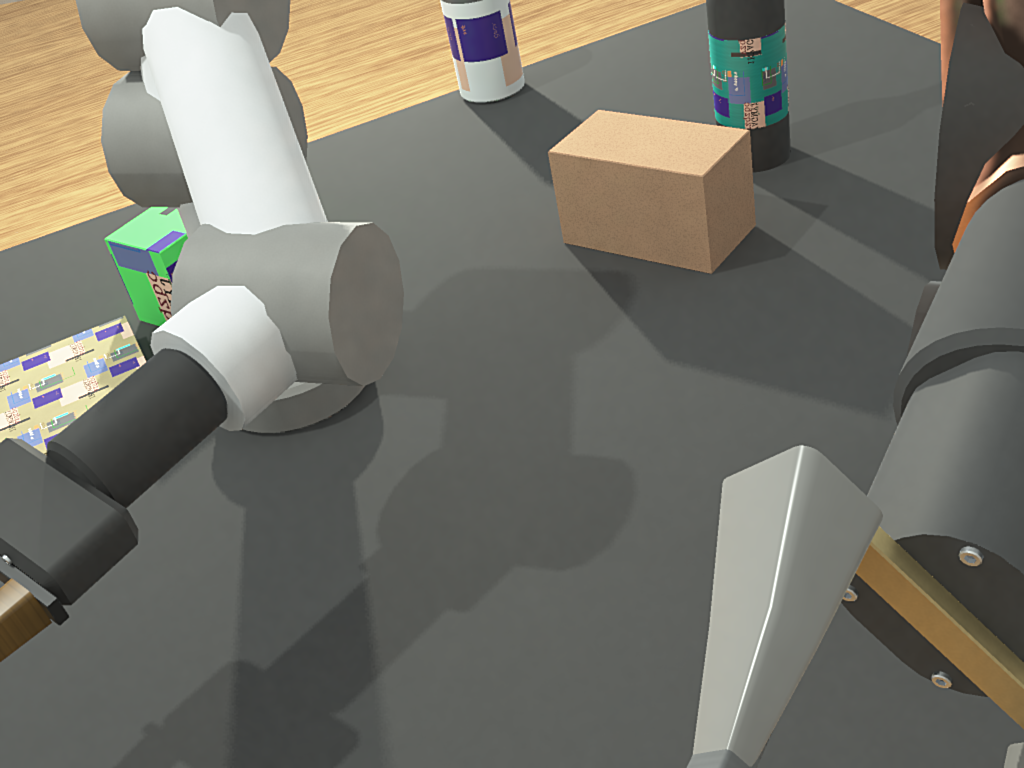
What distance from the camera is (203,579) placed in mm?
732

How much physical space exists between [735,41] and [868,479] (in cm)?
40.1

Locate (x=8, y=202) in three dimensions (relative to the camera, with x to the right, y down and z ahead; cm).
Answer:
(-121.1, -43.7, 291.8)

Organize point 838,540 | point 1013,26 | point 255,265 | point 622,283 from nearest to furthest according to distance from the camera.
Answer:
point 838,540 < point 1013,26 < point 255,265 < point 622,283

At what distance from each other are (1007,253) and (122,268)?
2.523 feet

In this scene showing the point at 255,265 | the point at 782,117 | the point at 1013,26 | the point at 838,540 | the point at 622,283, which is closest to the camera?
the point at 838,540

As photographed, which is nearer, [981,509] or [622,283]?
[981,509]

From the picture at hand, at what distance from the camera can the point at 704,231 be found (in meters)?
0.876

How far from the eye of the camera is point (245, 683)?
0.661 metres

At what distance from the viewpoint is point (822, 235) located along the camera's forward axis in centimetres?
91.1

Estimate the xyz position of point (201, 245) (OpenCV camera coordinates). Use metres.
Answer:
(-0.163, -0.073, 0.637)

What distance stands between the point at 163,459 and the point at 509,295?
388 millimetres

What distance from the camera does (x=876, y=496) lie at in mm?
299

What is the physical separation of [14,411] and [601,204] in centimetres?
45.5

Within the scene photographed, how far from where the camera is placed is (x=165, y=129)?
0.720 m

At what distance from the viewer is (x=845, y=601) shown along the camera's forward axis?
301 millimetres

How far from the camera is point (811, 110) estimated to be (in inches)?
42.29

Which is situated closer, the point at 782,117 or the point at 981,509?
the point at 981,509

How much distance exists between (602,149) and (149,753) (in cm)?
52.5

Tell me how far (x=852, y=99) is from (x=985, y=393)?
2.764 feet

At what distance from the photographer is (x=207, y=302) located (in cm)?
61.5

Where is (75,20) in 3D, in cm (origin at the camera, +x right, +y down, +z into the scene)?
(-143.1, -119.2, 397.8)
